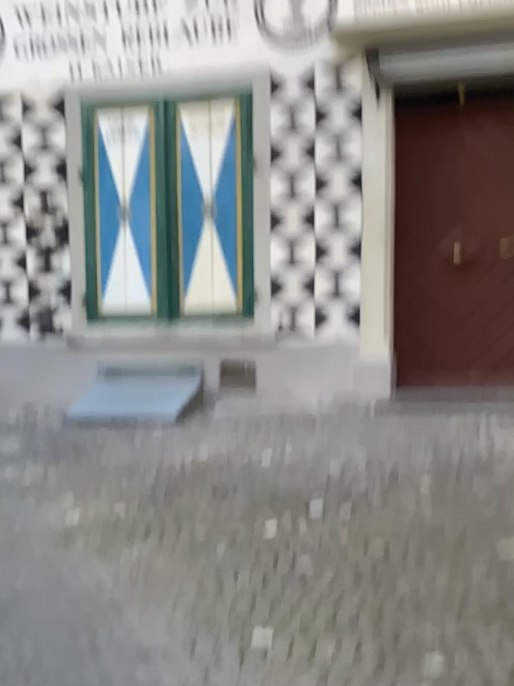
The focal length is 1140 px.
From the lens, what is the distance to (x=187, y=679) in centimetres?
348

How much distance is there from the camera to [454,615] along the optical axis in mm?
3998

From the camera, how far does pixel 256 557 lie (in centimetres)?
486

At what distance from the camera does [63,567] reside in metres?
4.72
